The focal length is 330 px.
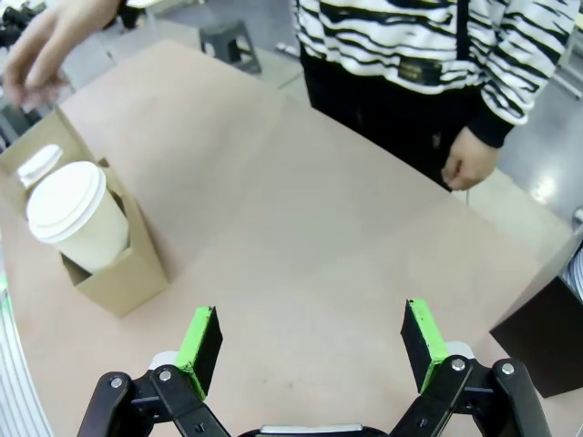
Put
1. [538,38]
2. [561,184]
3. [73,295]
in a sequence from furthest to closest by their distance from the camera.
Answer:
[561,184]
[73,295]
[538,38]

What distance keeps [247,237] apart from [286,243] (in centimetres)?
5.0

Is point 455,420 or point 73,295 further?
point 73,295

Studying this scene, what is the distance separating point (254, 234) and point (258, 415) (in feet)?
0.70

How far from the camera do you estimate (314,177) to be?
44.7 centimetres

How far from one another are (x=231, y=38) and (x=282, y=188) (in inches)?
79.86

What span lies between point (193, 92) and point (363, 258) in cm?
47.8

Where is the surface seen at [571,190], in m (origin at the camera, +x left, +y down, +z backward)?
(-1.566, -0.194, -1.367)

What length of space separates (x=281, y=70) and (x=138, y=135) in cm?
202.1

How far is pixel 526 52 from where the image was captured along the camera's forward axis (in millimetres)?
278

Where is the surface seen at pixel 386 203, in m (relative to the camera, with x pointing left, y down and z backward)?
(-0.120, -0.028, -0.408)

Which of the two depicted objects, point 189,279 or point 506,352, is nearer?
point 506,352

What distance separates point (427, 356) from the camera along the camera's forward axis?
0.324 ft

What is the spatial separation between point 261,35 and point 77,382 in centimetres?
308.6

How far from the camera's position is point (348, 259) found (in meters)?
0.37

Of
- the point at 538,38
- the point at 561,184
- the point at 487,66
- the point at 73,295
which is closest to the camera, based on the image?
the point at 538,38

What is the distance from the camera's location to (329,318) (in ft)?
1.11

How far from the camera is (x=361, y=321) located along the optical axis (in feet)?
1.09

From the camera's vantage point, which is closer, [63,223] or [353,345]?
[63,223]

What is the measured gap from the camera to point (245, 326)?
344mm

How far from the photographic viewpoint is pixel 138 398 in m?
0.09

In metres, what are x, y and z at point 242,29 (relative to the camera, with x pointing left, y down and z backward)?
(0.339, -1.354, -1.998)

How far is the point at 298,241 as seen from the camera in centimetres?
39.5
